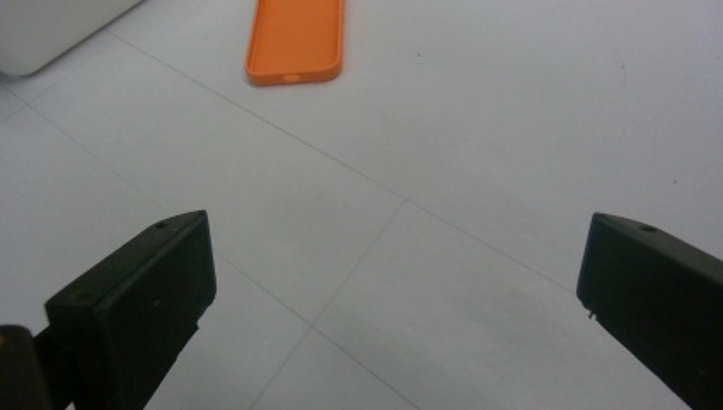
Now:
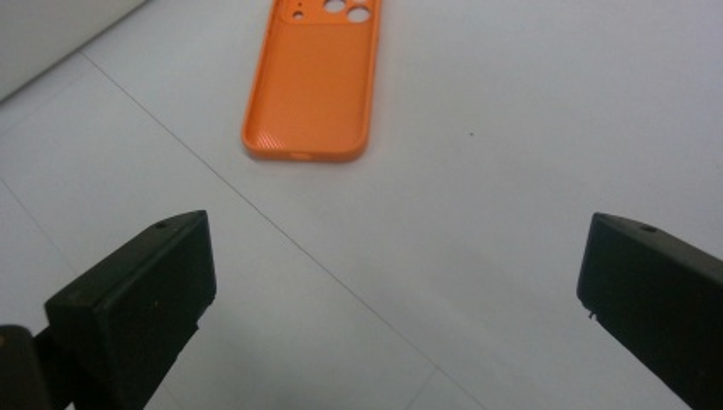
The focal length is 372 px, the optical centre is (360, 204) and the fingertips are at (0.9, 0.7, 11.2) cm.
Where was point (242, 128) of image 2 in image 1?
[246, 59]
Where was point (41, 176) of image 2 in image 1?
[82, 116]
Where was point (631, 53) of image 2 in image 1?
out of view
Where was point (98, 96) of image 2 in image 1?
[122, 59]
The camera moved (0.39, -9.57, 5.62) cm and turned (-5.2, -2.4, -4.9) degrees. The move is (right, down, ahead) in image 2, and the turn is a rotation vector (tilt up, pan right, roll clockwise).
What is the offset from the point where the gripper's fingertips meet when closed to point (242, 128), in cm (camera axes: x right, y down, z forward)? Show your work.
Match in image 1: (246, 59)
Lens distortion: small
With the camera's turn undone = (246, 59) rotated by (5.2, 2.4, 4.9) degrees = (273, 12)
Shift in y = 12 - 128 = -116 px
Pixels from centre = 12 - 204 = -192 px
Depth = (focal length * move down - pixels from centre * move ahead) / shift = (372 * (-9.57) - (-192) * 5.62) / (-116) = (-3560.04 - (-1079.04)) / (-116) = -2481 / (-116) = 21.4 cm
Right of the camera = (x - centre x) * depth / focal length = (242 - 360) * 21.4 / 372 = -6.8 cm
Down from the camera = (y - centre y) * depth / focal length = (128 - 204) * 21.4 / 372 = -4.4 cm
Offset = (right, down, depth) - fingertips = (-6.8, -4.4, 21.4) - (0.9, 0.7, 11.2) = (-7.7, -5.1, 10.2) cm
If I closed now, would that point be between the fingertips? no
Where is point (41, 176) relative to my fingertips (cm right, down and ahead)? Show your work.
Match in image 1: (82, 116)
Lens distortion: small
With the camera's turn undone = (82, 116) rotated by (5.2, 2.4, 4.9) degrees = (108, 60)
Shift in y = 60 - 176 = -116 px
Pixels from centre = 60 - 204 = -144 px
Depth = (focal length * move down - pixels from centre * move ahead) / shift = (372 * (-9.57) - (-144) * 5.62) / (-116) = (-3560.04 - (-809.28)) / (-116) = -2750.76 / (-116) = 23.7 cm
Right of the camera ≈ -20.6 cm
Down from the camera ≈ -1.8 cm
Offset = (right, down, depth) - fingertips = (-20.6, -1.8, 23.7) - (0.9, 0.7, 11.2) = (-21.5, -2.5, 12.5) cm
If I closed now, would that point be between the fingertips? no
